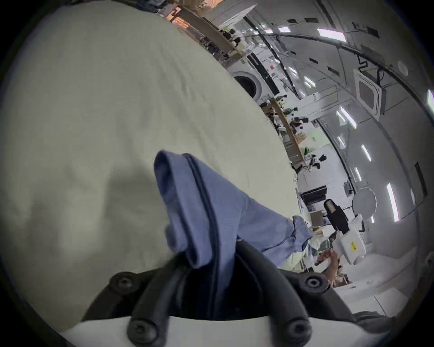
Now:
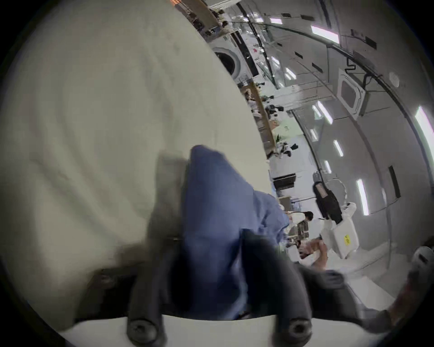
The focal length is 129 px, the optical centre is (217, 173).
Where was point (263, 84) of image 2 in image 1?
[285, 96]
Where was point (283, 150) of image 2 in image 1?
[312, 162]
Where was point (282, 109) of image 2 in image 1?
[307, 120]
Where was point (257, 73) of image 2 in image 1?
[277, 91]
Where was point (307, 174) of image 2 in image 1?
[337, 185]
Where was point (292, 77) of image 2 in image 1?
[312, 85]
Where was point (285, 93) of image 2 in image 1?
[307, 103]
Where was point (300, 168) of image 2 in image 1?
[331, 179]
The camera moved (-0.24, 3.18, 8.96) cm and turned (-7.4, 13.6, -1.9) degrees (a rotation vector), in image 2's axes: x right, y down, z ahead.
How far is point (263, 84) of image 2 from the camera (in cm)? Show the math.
Match in image 1: (285, 96)
Lens distortion: too large to triangulate
Depth ~ 528.7 cm
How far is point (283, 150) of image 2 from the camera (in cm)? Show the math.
Match in image 1: (312, 162)
Lens distortion: too large to triangulate
Depth ~ 377.0 cm
